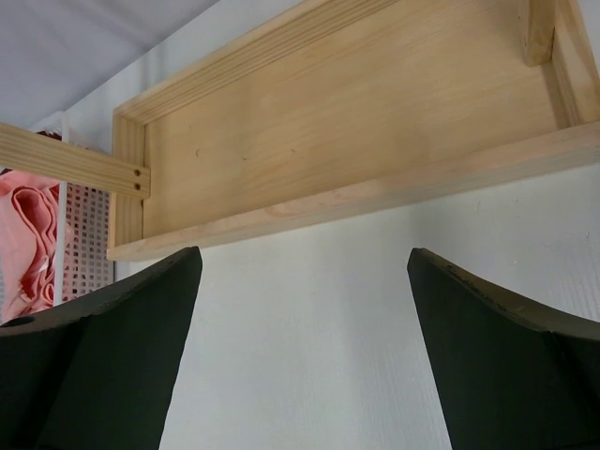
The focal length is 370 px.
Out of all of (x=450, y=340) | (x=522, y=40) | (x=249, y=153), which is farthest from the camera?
(x=249, y=153)

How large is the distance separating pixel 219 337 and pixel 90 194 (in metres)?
0.275

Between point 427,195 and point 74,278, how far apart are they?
43.8cm

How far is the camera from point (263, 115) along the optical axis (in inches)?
16.29

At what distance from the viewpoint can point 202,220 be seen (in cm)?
43.8

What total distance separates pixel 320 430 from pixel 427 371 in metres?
0.122

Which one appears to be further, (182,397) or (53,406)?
(182,397)

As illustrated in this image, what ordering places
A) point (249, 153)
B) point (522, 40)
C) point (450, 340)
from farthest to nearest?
1. point (249, 153)
2. point (522, 40)
3. point (450, 340)

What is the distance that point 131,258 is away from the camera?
458 mm

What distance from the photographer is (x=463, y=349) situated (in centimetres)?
10.1

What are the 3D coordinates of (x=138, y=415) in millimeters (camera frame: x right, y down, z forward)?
(-44, 57, 93)

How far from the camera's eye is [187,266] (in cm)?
12.6

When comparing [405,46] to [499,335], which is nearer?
[499,335]

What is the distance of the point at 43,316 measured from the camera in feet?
0.244

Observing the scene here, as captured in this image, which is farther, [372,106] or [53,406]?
[372,106]

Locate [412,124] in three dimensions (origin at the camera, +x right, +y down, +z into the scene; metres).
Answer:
(0.105, -0.079, 0.324)

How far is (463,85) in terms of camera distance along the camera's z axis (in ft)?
1.004

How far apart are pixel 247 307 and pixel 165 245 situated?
0.398 ft

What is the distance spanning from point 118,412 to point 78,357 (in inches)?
0.96

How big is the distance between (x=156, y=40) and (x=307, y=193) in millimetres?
379

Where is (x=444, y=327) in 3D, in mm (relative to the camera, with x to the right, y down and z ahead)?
(49, 39, 114)

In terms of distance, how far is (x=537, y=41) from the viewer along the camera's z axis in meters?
0.265

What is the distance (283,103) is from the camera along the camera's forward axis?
0.403 m
